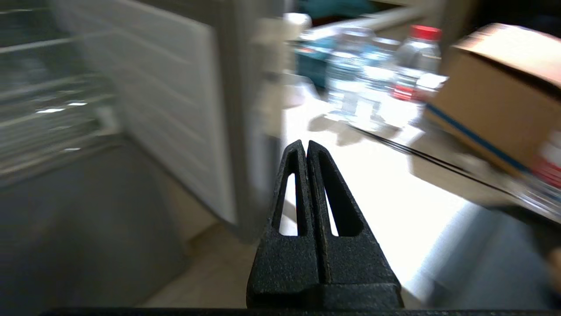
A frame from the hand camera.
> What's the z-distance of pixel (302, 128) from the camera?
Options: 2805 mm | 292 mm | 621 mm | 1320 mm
621 mm
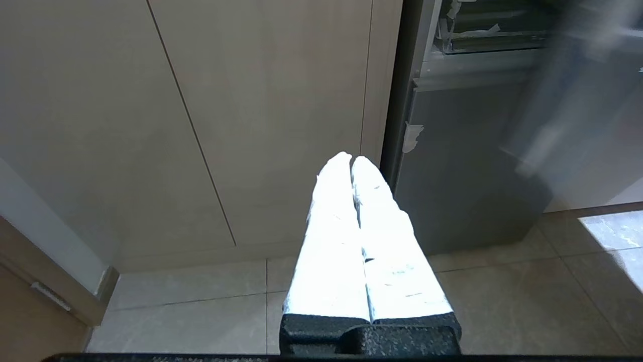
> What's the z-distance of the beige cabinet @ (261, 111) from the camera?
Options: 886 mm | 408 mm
886 mm
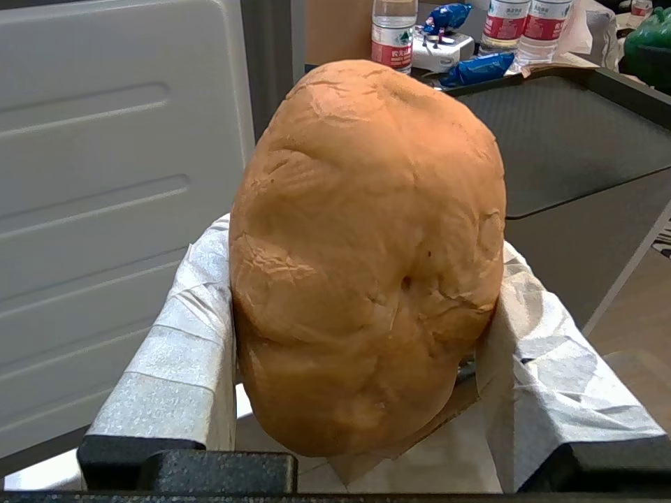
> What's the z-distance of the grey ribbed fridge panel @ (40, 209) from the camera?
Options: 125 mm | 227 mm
227 mm
